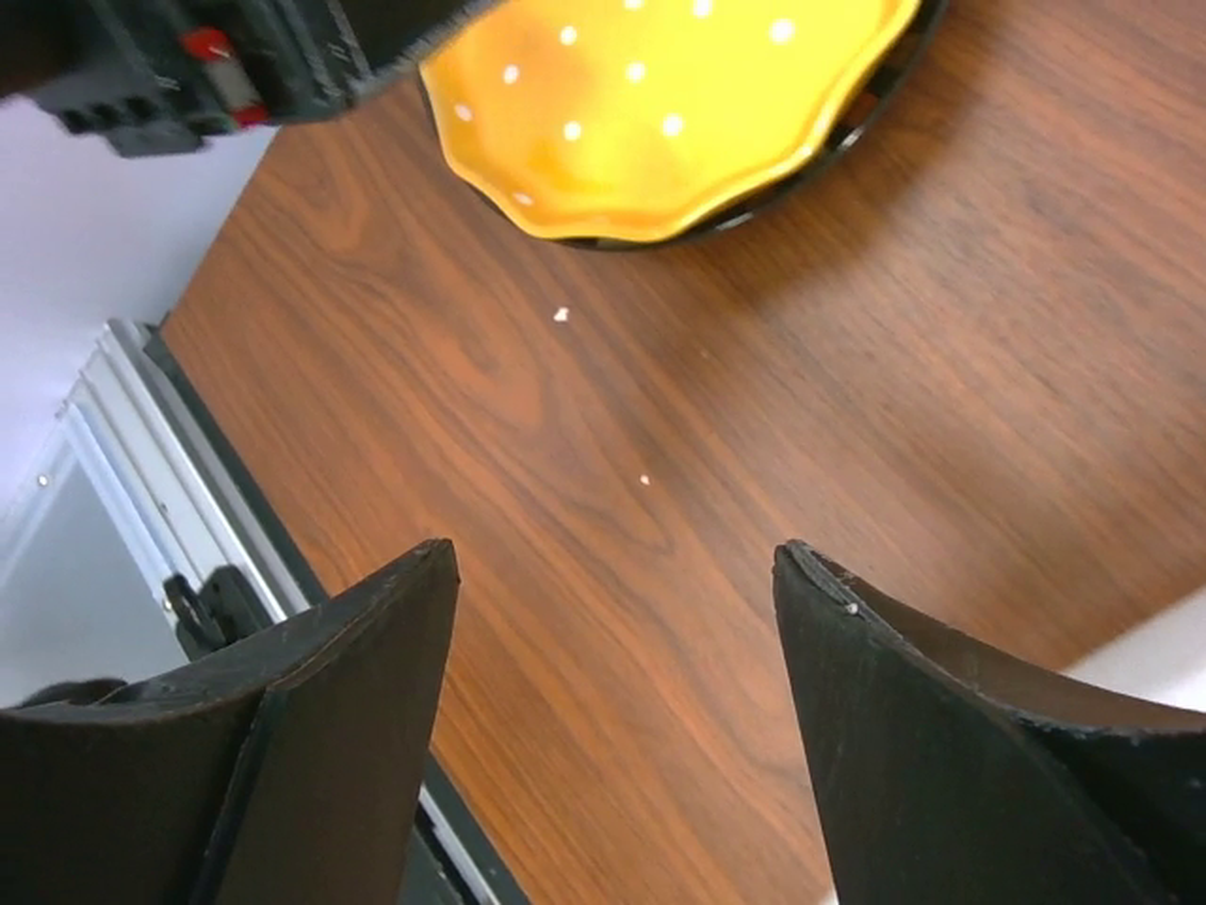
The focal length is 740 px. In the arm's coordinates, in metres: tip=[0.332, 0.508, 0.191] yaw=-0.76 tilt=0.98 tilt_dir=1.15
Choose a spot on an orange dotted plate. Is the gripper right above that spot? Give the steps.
Orange dotted plate: pixel (600, 117)
Going straight down, the gripper lands at: (800, 517)
Error right in the image ~ -0.058 m
Error up in the image ~ 0.149 m
Image right, in the arm's axes = (cos(yaw), sin(yaw)) = (cos(-0.76), sin(-0.76)) = (0.725, -0.689)
Image up, in the arm's axes = (-sin(yaw), cos(yaw)) = (0.689, 0.725)
Move = error right * image right + error up * image up = -0.058 * (0.725, -0.689) + 0.149 * (0.689, 0.725) = (0.061, 0.148) m
New position = tip + move = (0.332, 0.508) + (0.061, 0.148) = (0.393, 0.656) m
Distance to move = sqrt(0.061**2 + 0.148**2) = 0.160 m
Lined up (within 0.02 m)? 0.160 >= 0.02, so no
